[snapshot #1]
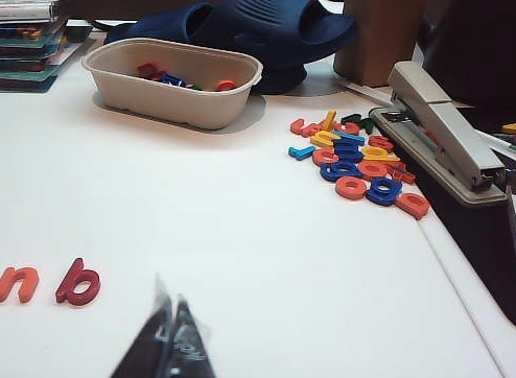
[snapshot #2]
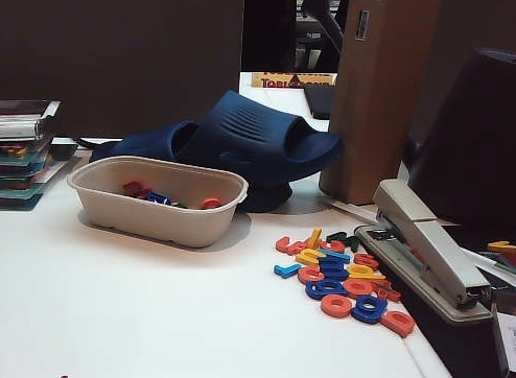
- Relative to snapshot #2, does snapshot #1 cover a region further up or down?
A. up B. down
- B.
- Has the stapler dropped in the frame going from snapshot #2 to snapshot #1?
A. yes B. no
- B.
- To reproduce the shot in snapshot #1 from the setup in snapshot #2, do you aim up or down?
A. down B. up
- A.
